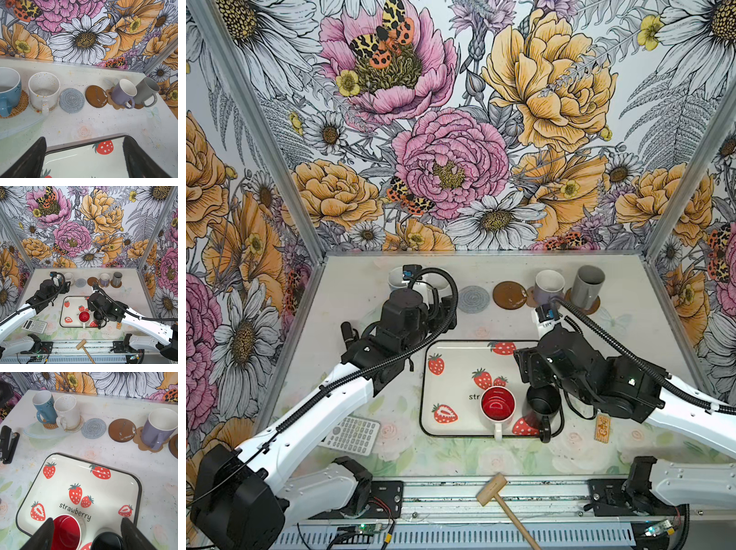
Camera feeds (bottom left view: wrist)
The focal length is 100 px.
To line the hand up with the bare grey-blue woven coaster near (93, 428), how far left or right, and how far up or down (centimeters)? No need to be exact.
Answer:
3 cm right; 3 cm up.
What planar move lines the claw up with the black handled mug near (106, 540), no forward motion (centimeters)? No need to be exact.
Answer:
6 cm right; 21 cm down.
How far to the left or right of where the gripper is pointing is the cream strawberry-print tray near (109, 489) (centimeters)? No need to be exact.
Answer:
8 cm right.
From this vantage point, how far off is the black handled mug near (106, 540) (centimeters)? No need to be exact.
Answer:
27 cm.
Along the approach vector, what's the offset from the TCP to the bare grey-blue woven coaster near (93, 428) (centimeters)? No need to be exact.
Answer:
40 cm.
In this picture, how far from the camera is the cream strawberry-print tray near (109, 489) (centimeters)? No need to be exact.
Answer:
33 cm.
